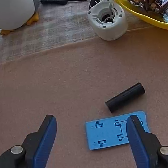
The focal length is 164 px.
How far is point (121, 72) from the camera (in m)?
0.230
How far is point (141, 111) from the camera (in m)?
0.197
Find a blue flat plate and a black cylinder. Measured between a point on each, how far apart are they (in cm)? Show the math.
Blue flat plate: at (108, 131), depth ~ 19.4 cm
Black cylinder: at (125, 97), depth ~ 20.0 cm
Gap across the image ~ 4.7 cm
Depth gap = 20.0 - 19.4 = 0.6 cm
Distance = sqrt(gap across the image**2 + depth gap**2) = sqrt(4.7**2 + 0.6**2) = 4.7 cm
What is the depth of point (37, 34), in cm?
30.6
